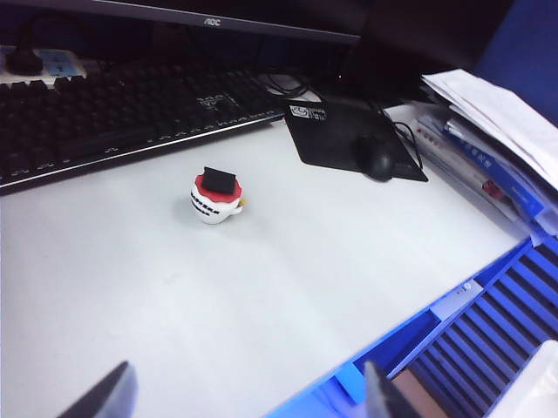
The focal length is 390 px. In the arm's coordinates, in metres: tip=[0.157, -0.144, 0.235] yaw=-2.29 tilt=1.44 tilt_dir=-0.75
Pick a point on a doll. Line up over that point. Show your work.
Doll: at (215, 196)
Spot straight below the gripper: below the picture
Gap right in the picture ≈ -0.026 m
Gap up in the picture ≈ 0.285 m
Picture right, in the arm's axes = (cos(yaw), sin(yaw)) = (cos(-2.29), sin(-2.29)) = (-0.659, -0.752)
Picture up, in the arm's axes = (-sin(yaw), cos(yaw)) = (0.752, -0.659)
Move = gap right × picture right + gap up × picture up = -0.026 × (-0.659, -0.752) + 0.285 × (0.752, -0.659) = (0.231, -0.168) m
New position = tip + move = (0.157, -0.144) + (0.231, -0.168) = (0.388, -0.312) m
Length of the move = √(0.231² + (-0.168)²) = 0.286 m
Lined up already (within 0.02 m)? 0.286 ≥ 0.02, so no
